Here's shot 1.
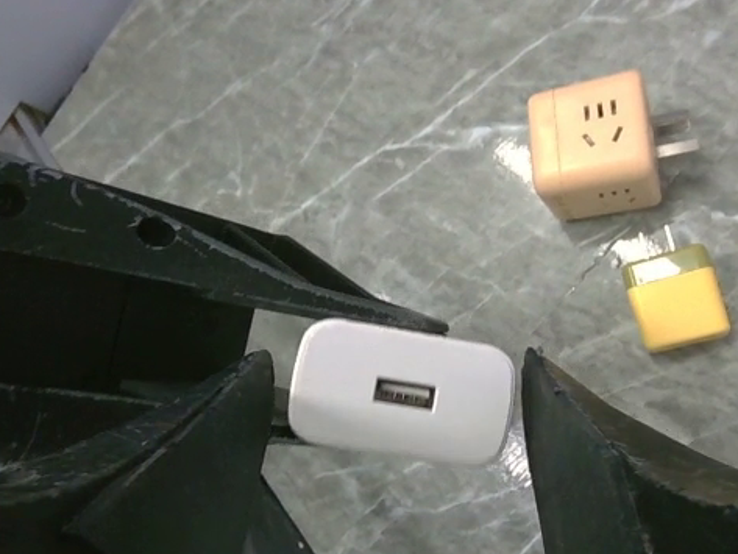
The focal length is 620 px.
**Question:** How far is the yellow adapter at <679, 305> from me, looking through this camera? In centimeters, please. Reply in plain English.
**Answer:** The depth is 28.3 centimeters.

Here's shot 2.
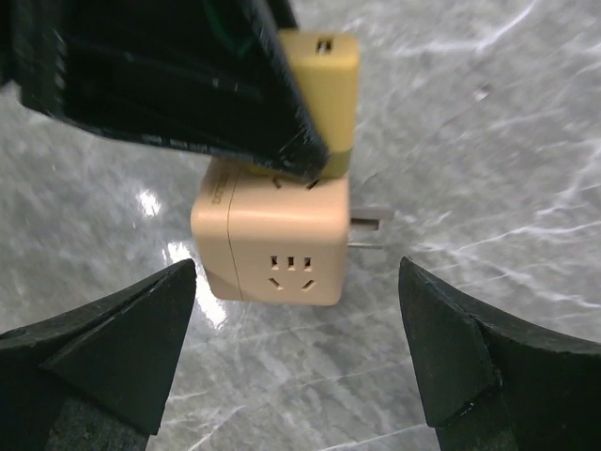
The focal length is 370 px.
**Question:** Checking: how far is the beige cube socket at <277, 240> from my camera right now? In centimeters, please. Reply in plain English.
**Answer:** About 13.1 centimeters from the camera.

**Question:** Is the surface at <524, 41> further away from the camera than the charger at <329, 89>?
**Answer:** yes

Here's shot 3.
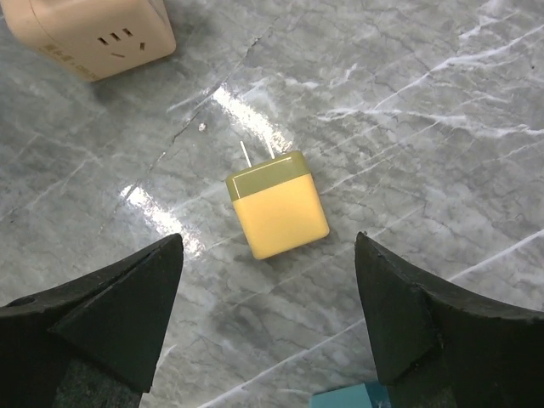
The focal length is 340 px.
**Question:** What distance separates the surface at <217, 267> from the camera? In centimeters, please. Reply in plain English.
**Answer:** It's 19.0 centimeters away.

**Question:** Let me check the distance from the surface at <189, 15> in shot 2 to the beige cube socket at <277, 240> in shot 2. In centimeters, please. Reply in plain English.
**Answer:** Around 7.3 centimeters, point to point.

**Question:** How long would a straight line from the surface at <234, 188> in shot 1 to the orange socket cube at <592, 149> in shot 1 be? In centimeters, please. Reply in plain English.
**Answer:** Just about 28.9 centimeters.

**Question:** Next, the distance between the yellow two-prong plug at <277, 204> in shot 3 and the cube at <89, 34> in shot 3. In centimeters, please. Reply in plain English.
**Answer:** ~11.6 centimeters

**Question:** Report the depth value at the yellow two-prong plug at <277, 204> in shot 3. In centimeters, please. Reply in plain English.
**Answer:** Approximately 16.2 centimeters.

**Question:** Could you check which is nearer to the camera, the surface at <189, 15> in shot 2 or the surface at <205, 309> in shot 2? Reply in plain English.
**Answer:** The surface at <189, 15> in shot 2 is the nearer one.

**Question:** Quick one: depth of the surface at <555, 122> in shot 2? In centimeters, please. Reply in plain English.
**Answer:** 26.5 centimeters.

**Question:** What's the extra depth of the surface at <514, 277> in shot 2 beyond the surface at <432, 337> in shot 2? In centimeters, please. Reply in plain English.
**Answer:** The gap is 13.8 centimeters.

